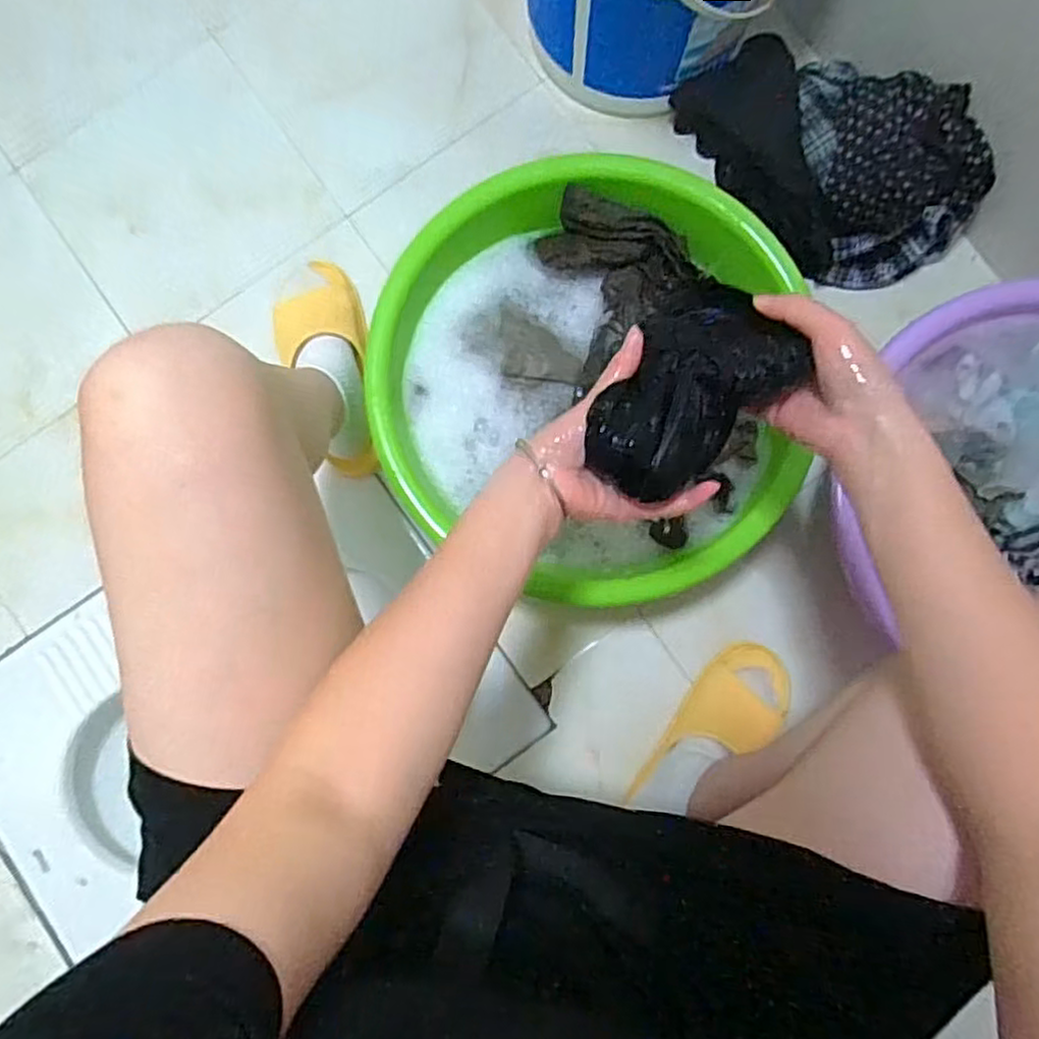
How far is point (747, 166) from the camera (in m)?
0.794
